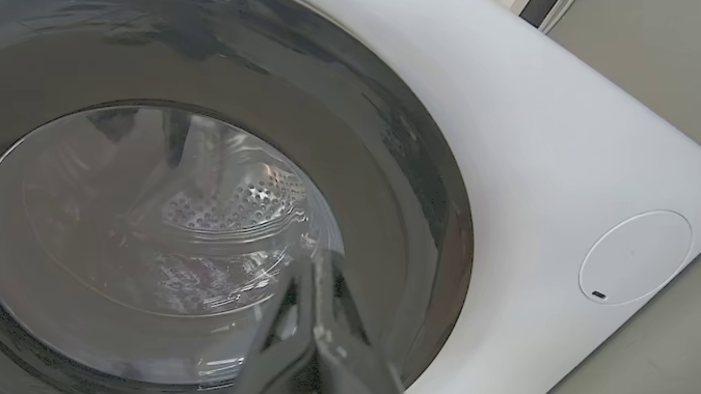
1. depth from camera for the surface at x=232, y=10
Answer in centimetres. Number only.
27.1
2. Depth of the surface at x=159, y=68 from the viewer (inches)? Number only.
11.1
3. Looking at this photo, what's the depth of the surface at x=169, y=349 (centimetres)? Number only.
47.3
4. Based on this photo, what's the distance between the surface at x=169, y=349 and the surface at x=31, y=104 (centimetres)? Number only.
27.4
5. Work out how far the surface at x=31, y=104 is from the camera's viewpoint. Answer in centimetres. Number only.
29.0
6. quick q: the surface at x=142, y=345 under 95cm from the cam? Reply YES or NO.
YES
